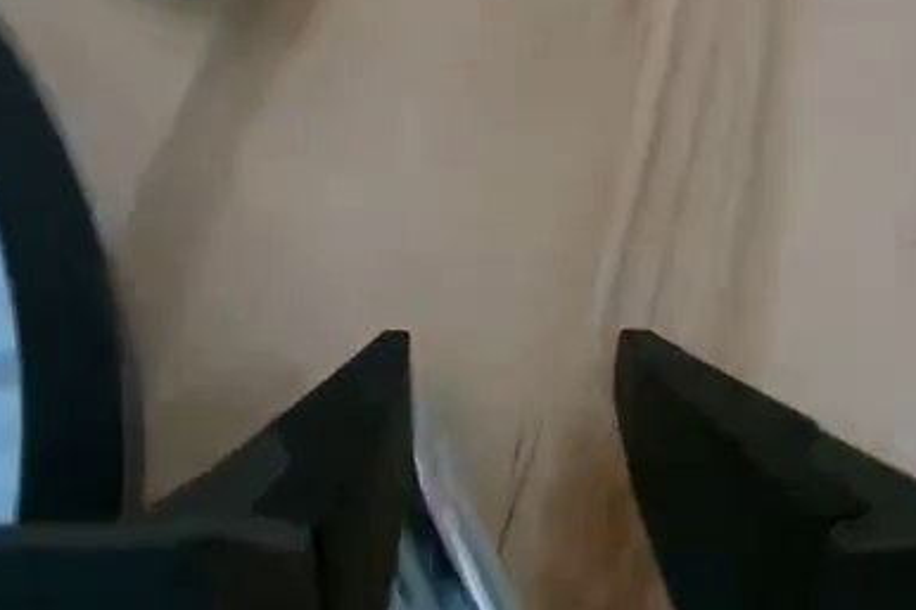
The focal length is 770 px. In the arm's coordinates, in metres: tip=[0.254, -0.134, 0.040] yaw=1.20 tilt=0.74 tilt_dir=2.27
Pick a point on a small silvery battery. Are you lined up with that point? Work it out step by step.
Small silvery battery: pixel (456, 535)
Where the gripper would land if it went straight down: (414, 384)
Offset right in the picture ≈ 0.008 m
Offset up in the picture ≈ -0.027 m
Picture right, in the arm's axes = (cos(yaw), sin(yaw)) = (cos(1.20), sin(1.20)) = (0.362, 0.932)
Picture up, in the arm's axes = (-sin(yaw), cos(yaw)) = (-0.932, 0.362)
Move = offset right × picture right + offset up × picture up = 0.008 × (0.362, 0.932) + (-0.027) × (-0.932, 0.362) = (0.028, -0.002) m
New position = tip + move = (0.254, -0.134) + (0.028, -0.002) = (0.282, -0.136) m
Distance to move = √(0.028² + (-0.002)²) = 0.028 m
Lined up (within 0.02 m)? 0.028 ≥ 0.02, so no
